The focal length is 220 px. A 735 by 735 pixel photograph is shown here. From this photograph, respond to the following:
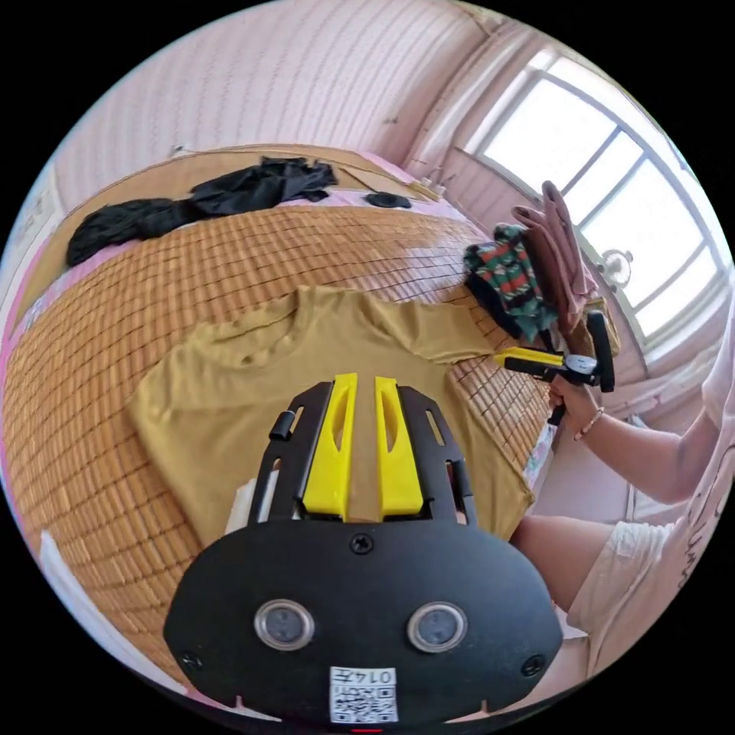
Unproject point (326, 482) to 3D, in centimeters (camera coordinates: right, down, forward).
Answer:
(-1.5, 3.6, 6.7)

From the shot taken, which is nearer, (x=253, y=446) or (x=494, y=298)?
(x=253, y=446)

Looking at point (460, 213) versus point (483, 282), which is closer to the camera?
point (483, 282)

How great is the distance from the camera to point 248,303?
33.0 cm

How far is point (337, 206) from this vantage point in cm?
59.0

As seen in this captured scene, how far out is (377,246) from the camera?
0.540 metres

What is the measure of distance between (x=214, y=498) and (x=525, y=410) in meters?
0.648

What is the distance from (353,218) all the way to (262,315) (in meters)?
0.479

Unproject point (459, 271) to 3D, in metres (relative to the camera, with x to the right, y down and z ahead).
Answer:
(0.296, -0.349, 0.650)

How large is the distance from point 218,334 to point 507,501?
603 mm

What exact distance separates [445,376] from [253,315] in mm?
366

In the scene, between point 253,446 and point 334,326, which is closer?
point 253,446

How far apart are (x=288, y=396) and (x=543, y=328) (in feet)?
2.420

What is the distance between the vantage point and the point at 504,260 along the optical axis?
493 millimetres

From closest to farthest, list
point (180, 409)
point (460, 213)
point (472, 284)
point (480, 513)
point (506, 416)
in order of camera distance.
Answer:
point (180, 409)
point (480, 513)
point (506, 416)
point (472, 284)
point (460, 213)

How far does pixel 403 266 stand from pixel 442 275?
0.464 feet

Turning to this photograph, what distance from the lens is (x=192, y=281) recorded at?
304mm

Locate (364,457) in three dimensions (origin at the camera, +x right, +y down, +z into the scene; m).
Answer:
(-0.011, 0.115, 0.288)

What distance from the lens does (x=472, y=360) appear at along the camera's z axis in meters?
0.461

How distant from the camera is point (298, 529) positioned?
0.156 ft

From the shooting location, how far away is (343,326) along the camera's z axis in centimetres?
38.0

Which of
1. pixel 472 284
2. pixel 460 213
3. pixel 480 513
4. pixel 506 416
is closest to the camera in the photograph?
pixel 480 513

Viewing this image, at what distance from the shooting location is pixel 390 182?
0.925 m
